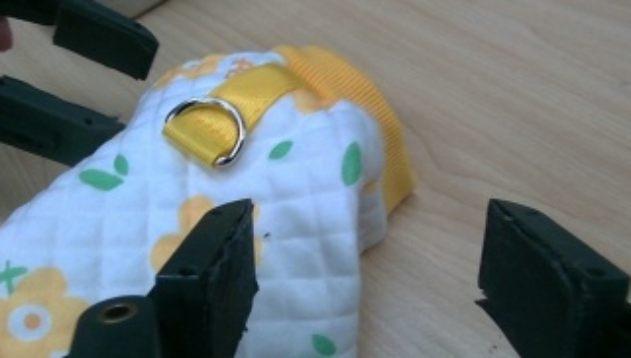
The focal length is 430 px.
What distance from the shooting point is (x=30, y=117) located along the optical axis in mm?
149

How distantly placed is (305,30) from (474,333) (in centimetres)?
19.9

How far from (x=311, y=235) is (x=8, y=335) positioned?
0.081 metres

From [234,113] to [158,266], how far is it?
4.9cm

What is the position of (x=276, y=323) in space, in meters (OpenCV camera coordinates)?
(-0.011, 0.040, 0.117)

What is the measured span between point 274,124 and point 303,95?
0.052 feet

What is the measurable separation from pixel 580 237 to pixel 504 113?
2.76 inches

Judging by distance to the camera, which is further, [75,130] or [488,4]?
[488,4]

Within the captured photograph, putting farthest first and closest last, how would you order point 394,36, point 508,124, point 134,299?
point 394,36
point 508,124
point 134,299

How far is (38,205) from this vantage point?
0.397ft

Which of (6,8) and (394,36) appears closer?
(6,8)

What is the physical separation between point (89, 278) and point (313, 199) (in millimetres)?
62

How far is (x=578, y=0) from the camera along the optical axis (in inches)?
9.58

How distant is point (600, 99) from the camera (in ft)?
0.653

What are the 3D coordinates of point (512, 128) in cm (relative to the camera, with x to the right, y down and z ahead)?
(9.2, -2.3, 19.7)

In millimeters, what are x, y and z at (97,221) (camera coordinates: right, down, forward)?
(-59, 12, 117)

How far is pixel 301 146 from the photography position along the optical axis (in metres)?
0.124

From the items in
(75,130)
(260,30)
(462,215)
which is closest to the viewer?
(75,130)

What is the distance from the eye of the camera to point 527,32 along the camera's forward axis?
0.235 meters

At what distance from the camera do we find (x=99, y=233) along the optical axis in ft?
0.378

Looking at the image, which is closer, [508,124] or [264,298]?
[264,298]

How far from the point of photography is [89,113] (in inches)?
6.18

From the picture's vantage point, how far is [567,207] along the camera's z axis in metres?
0.169
